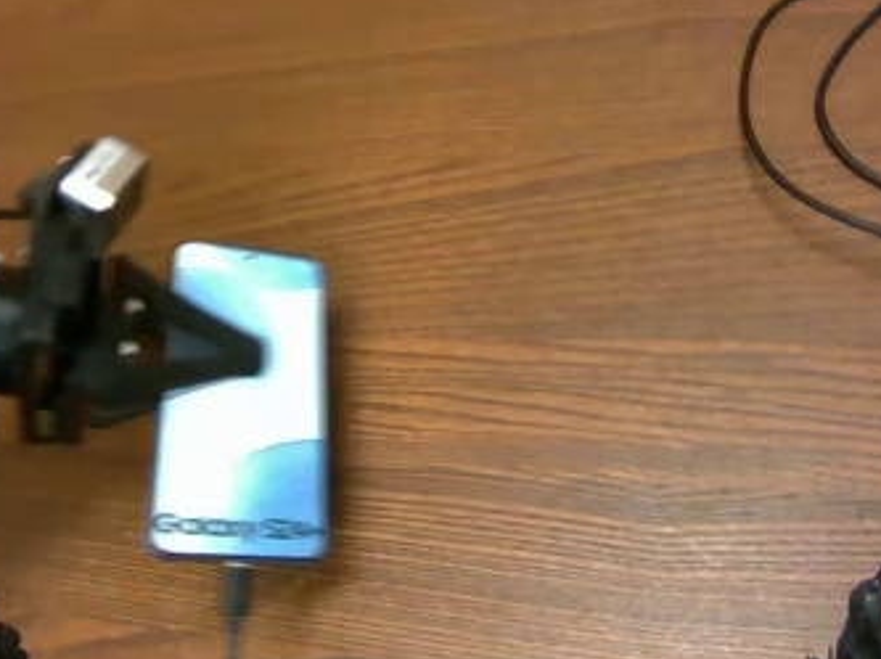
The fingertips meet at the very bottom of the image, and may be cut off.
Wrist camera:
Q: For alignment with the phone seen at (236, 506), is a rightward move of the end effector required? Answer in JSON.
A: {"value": false}
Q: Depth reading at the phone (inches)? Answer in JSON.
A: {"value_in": 14.6}
